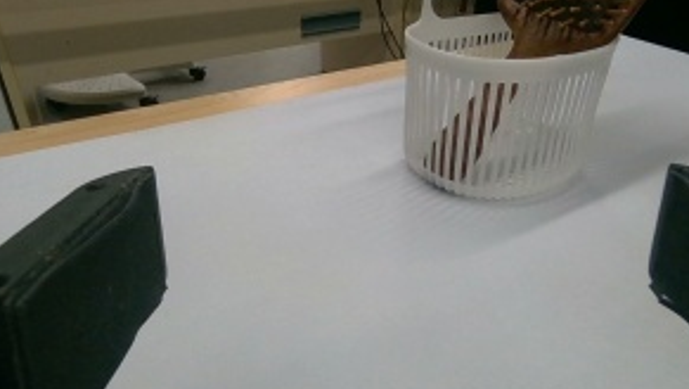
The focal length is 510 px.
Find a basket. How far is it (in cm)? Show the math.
Pixel: (498, 112)
Opposite edges: (406, 48), (595, 102)
Apparent size = sqrt((595 - 406)**2 + (102 - 48)**2) = 197 px
Real size ~ 11.9 cm
Depth = focal length * real size / apparent size = 510 * 11.9 / 197 = 30.8 cm
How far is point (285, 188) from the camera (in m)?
0.33
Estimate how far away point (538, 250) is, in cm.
28.0
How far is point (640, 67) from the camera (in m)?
0.56
